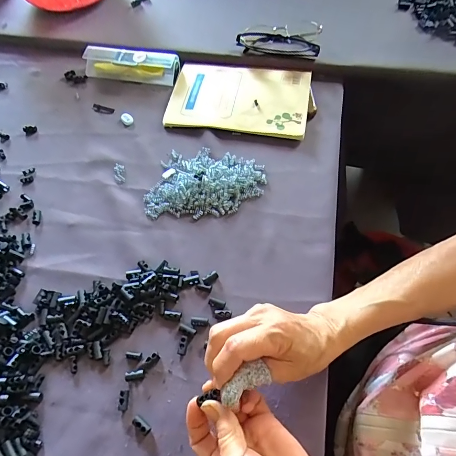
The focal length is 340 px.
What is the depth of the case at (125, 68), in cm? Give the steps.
Opposite edges: (82, 58), (180, 69)
True size ≈ 16.1 cm
Size in the image = √((180 − 82)² + (69 − 58)²) = 99 px
Distance from the camera = focal length × true size ÷ size in the image = 340 × 16.1 ÷ 99 = 55.3 cm
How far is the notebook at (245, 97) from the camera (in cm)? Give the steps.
Opposite edges: (171, 92), (307, 106)
True size ≈ 20.8 cm
Size in the image = √((307 − 171)² + (106 − 92)²) = 137 px
Distance from the camera = focal length × true size ÷ size in the image = 340 × 20.8 ÷ 137 = 51.6 cm
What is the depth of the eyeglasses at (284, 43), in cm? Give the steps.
Opposite edges: (236, 37), (320, 46)
True size ≈ 13.6 cm
Size in the image = √((320 − 236)² + (46 − 37)²) = 84 px
Distance from the camera = focal length × true size ÷ size in the image = 340 × 13.6 ÷ 84 = 55.0 cm
